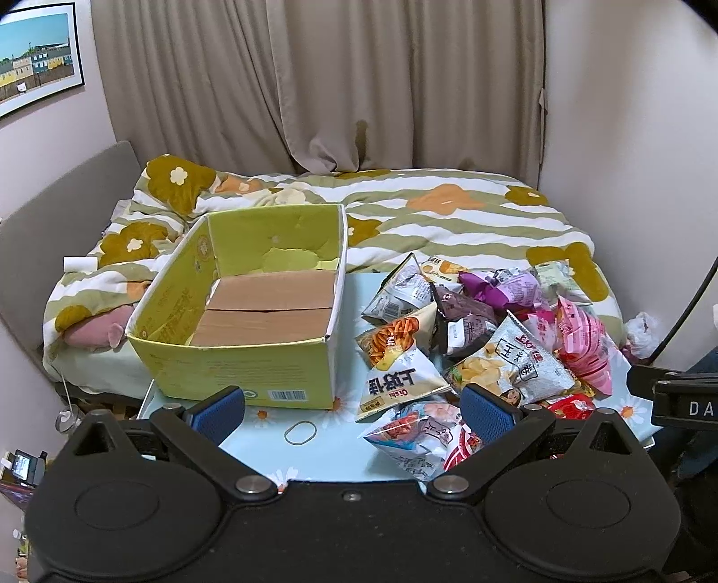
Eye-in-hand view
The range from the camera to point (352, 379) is 43 cm.
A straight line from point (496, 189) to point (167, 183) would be 133 cm long.
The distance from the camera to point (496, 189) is 120 cm.
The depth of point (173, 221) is 115 cm.
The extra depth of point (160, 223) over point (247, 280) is 52 cm.
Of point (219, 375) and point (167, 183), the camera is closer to point (219, 375).
